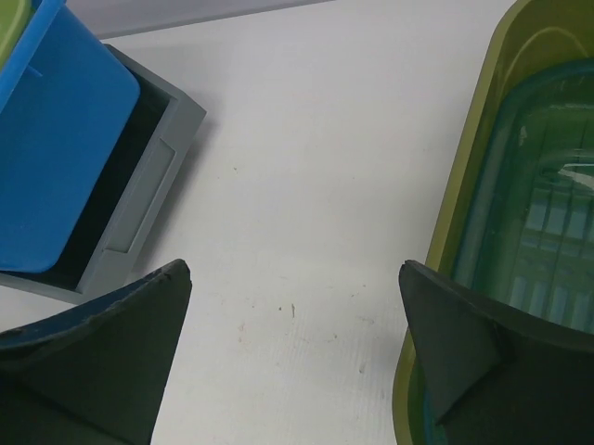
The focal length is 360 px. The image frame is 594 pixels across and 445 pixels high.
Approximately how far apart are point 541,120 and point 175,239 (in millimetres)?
459

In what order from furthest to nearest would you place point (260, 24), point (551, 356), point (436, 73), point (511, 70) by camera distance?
point (260, 24), point (436, 73), point (511, 70), point (551, 356)

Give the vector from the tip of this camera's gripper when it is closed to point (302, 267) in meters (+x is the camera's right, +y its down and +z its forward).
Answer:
(0.006, 0.032, 0.279)

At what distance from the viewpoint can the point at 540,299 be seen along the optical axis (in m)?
0.32

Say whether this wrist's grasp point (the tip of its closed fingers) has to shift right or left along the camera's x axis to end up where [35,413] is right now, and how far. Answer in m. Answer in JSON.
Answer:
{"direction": "left", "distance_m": 0.046}

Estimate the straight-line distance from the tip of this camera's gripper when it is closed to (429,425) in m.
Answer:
0.13

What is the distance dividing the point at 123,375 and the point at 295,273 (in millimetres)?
339

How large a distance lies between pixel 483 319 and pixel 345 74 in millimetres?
471

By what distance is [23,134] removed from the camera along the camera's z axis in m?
0.33

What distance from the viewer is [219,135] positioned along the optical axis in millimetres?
542

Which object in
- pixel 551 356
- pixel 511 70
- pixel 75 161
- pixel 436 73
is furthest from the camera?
pixel 436 73

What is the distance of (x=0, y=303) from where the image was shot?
589 mm

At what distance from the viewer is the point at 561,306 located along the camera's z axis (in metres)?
0.31

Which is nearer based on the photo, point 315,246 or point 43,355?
point 43,355

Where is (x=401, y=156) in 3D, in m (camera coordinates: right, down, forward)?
(0.123, -0.082, 0.430)

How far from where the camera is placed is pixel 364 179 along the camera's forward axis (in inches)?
17.18

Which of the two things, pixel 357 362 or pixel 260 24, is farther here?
pixel 260 24

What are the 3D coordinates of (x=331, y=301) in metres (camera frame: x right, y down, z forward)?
(0.037, 0.085, 0.403)

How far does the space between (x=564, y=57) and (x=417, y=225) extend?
0.20m

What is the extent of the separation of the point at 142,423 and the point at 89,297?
37.5 centimetres

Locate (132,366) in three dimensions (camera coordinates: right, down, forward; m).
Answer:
(-0.045, 0.039, 0.098)

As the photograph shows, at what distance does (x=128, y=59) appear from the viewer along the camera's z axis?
43.2 centimetres

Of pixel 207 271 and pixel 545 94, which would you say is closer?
pixel 545 94

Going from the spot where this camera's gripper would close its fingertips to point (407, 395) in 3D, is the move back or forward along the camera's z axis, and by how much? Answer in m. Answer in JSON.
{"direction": "forward", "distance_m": 0.050}

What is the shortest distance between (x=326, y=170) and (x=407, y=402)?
1.022 feet

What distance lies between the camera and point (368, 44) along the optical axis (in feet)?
1.64

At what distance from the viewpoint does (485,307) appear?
0.308 ft
